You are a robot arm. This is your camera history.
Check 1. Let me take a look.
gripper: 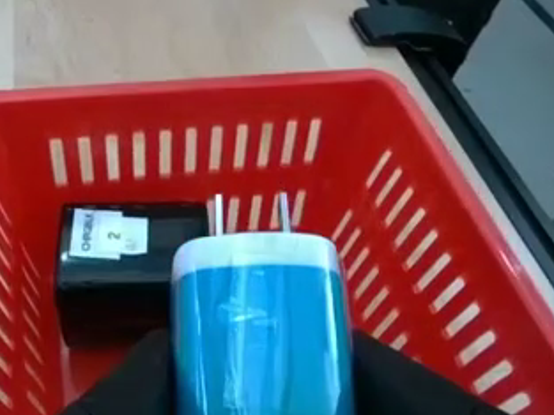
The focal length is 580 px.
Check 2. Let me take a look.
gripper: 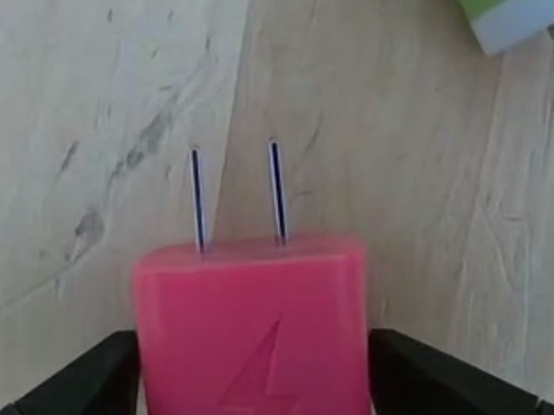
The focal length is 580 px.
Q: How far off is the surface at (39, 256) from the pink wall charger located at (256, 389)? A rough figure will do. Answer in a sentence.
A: The distance is about 48 millimetres.
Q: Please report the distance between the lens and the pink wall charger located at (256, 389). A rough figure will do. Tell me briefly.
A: Roughly 85 millimetres from the viewpoint.
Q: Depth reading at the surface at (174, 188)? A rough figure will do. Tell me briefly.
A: Estimated at 103 millimetres.
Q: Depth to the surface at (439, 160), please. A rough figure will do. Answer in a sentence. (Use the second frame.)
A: Its depth is about 108 millimetres.
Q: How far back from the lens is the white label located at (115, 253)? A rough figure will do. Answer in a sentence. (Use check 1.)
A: It's roughly 135 millimetres from the lens.
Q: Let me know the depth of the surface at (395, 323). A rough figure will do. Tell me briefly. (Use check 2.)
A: Around 111 millimetres.
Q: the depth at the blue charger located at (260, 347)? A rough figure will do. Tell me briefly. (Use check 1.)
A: Approximately 86 millimetres.
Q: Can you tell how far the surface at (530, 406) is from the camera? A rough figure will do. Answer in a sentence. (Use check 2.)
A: I'd say 75 millimetres.
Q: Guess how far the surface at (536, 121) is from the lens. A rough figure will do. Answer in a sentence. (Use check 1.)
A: The depth is 1859 millimetres.
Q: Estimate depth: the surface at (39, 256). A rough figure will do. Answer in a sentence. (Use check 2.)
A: It's roughly 102 millimetres from the lens.
